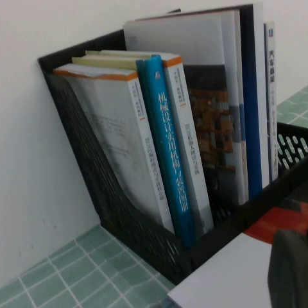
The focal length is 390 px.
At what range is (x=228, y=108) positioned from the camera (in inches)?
17.09

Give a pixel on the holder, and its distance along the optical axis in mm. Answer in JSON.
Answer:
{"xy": [93, 186], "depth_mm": 600}

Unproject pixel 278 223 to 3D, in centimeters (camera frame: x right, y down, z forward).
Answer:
(14.3, 8.1, 45.4)

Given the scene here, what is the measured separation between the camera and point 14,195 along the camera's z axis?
571mm

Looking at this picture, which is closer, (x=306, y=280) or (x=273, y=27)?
(x=306, y=280)

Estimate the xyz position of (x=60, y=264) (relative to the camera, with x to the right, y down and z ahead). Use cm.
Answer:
(-14.5, 17.1, 60.1)

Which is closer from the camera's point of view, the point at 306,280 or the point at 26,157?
the point at 306,280

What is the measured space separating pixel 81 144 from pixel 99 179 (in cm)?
5.5

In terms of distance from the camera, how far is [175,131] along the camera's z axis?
43.1 centimetres

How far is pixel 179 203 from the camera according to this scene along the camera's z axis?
17.92 inches

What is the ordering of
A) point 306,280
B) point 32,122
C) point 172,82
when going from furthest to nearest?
1. point 32,122
2. point 172,82
3. point 306,280

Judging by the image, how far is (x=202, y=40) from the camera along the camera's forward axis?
425 mm

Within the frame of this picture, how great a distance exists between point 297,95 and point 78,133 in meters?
0.564

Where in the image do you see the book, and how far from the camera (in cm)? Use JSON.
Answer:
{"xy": [227, 276], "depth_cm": 40.4}

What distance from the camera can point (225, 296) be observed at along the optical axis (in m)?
0.382

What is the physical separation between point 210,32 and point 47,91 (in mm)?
266

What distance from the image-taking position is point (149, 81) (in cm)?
39.7

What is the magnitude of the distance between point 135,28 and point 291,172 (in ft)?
0.920

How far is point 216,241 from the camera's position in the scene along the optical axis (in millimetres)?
435
